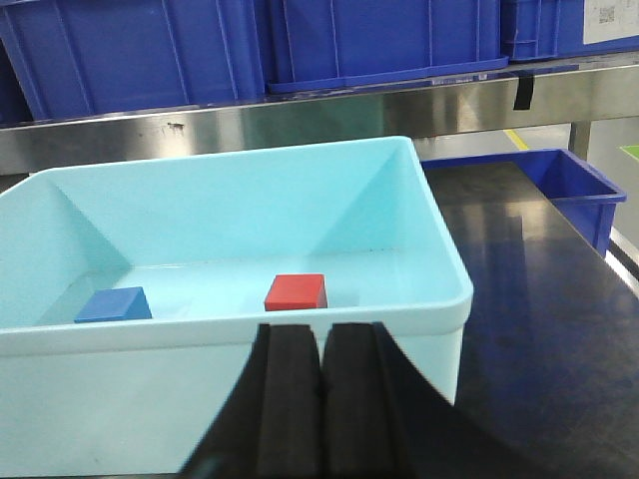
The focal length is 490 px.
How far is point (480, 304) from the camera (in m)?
0.35
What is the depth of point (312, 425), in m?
0.08
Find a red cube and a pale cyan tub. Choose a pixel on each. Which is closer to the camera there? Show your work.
Red cube: pixel (295, 291), depth ≈ 32.4 cm
Pale cyan tub: pixel (440, 249), depth ≈ 24.5 cm
Comparison: 24.5 < 32.4
Answer: pale cyan tub
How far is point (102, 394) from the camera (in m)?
0.23
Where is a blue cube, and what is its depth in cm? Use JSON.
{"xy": [114, 303], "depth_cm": 33.8}
